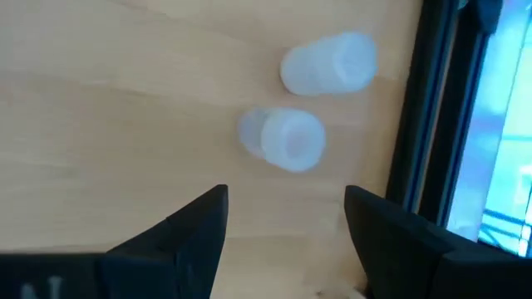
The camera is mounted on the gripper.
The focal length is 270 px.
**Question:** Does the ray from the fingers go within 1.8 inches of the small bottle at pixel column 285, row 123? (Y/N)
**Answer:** Y.

